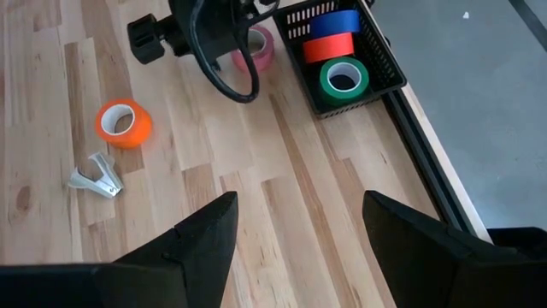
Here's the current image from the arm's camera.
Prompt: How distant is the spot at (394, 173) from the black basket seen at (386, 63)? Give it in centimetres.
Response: It comes to 13.2 cm.

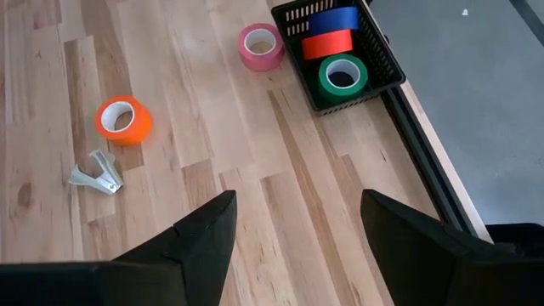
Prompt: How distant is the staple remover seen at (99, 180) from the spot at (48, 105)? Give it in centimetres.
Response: It comes to 15.5 cm.

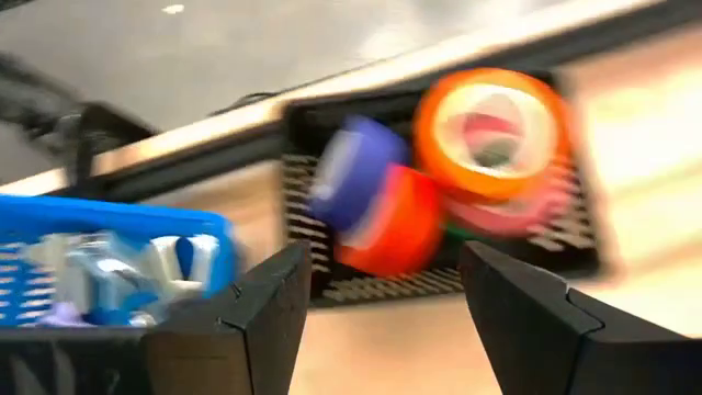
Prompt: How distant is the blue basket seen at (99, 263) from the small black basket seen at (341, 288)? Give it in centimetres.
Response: It comes to 13.7 cm.

